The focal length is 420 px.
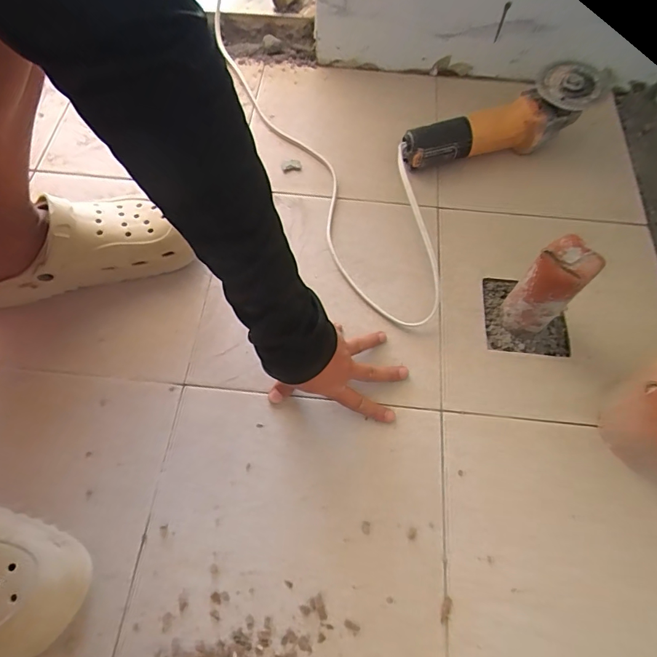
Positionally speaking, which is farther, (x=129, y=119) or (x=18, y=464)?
(x=18, y=464)

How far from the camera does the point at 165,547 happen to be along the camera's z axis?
1.358 feet

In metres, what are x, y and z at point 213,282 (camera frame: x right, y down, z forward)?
(-0.148, -0.060, 0.540)

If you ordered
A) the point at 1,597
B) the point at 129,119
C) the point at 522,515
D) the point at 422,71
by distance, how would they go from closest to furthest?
the point at 129,119
the point at 1,597
the point at 522,515
the point at 422,71

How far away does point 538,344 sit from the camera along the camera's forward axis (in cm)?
51.6

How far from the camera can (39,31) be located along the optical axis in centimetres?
22.7

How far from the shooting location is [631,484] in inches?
17.24

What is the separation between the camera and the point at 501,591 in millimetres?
402

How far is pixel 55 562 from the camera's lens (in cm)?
36.2

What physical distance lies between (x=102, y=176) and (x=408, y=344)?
509 millimetres

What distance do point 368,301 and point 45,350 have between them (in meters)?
0.396

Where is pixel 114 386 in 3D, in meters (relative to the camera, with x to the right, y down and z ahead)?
(-0.248, 0.067, 0.486)

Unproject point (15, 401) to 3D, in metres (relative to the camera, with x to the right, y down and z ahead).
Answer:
(-0.357, 0.083, 0.478)

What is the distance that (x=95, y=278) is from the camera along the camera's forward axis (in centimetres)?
52.2

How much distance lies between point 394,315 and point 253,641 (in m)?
0.365

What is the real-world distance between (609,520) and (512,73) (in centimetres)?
65.0

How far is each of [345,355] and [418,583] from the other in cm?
23.0

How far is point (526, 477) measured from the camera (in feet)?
1.475

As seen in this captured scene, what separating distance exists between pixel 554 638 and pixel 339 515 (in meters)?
0.221

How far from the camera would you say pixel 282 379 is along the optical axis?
39.9cm

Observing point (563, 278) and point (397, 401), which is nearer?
point (563, 278)

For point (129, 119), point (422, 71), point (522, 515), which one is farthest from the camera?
point (422, 71)

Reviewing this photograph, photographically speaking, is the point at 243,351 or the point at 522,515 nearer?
the point at 522,515
